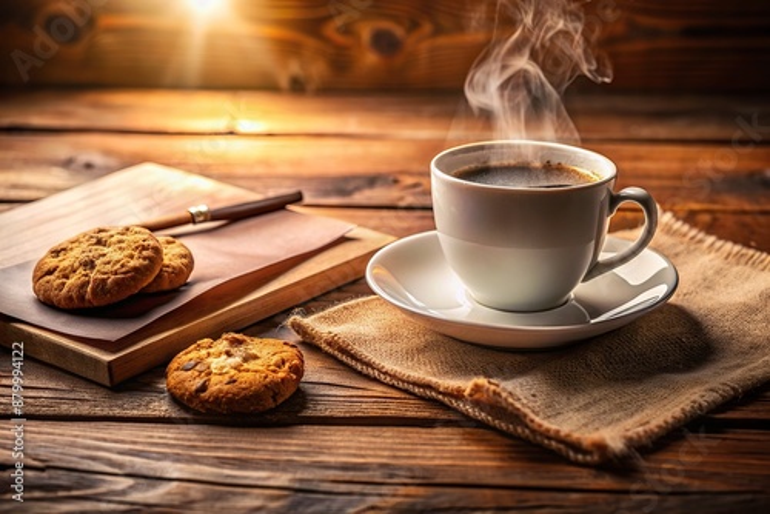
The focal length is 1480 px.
Is the wooden pen more in the foreground than the cookie with chocolate chip at pixel (236, 374)? Answer yes or no. No.
Is the spot at pixel (107, 159) more in the foreground than the cup handle? Answer yes or no. No.
Is the stack of cookie more in the foreground than the spot at pixel (678, 236)? Answer yes or no. Yes.
Guess how far the spot at pixel (350, 437) is from the lens. Answer in meters. 0.635m.
